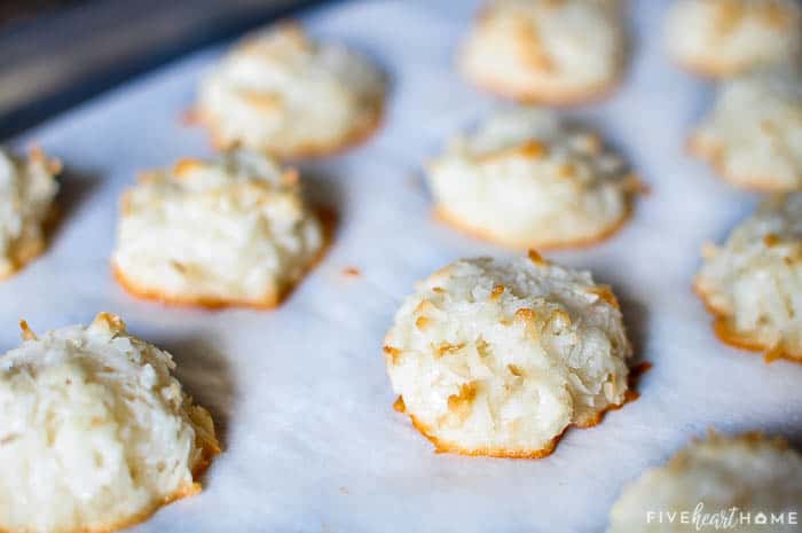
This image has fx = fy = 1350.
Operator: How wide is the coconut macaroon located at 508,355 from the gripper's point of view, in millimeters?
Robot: 44 mm
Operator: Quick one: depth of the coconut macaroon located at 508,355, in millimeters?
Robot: 244 mm
